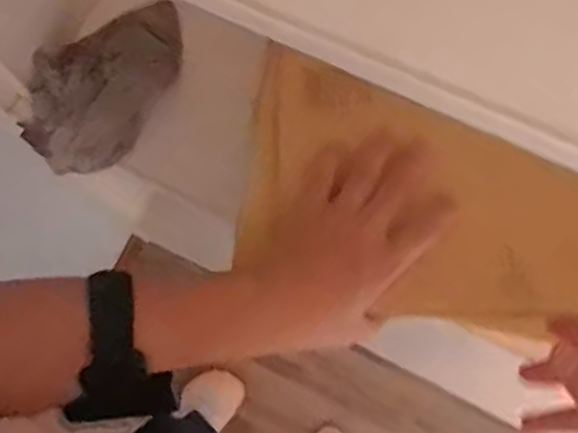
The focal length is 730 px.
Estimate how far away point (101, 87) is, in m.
0.672
